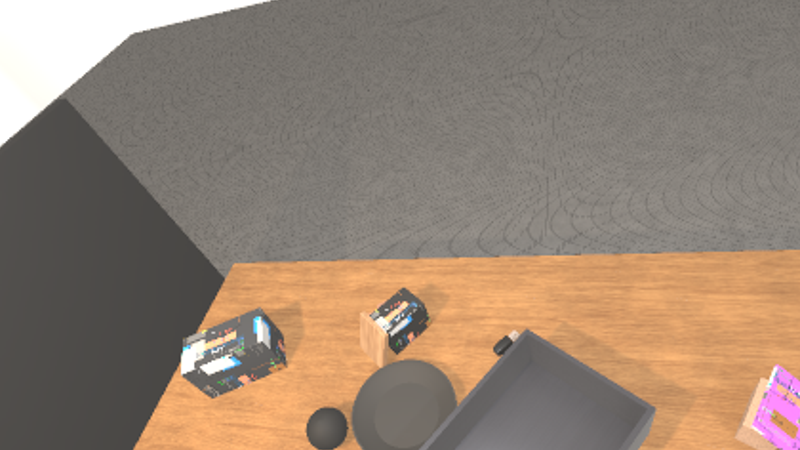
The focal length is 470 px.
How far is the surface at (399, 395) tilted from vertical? 89 deg.
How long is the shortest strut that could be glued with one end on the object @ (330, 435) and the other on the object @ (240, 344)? 0.126m.
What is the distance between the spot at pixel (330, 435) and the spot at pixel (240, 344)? 0.205m.
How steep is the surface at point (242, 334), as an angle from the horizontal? 0 deg.
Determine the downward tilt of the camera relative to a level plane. 42 deg.
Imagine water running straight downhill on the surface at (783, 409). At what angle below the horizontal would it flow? 33 deg.
